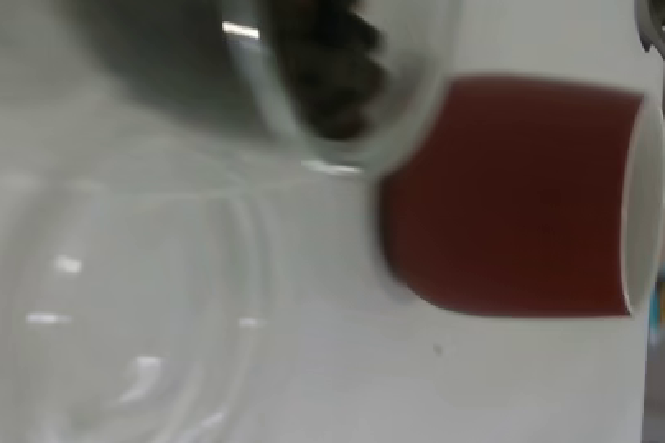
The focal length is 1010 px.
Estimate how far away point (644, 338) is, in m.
0.857
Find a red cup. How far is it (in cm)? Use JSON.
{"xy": [525, 209], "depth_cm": 32.9}
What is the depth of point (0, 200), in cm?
20.2
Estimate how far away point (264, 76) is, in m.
0.140
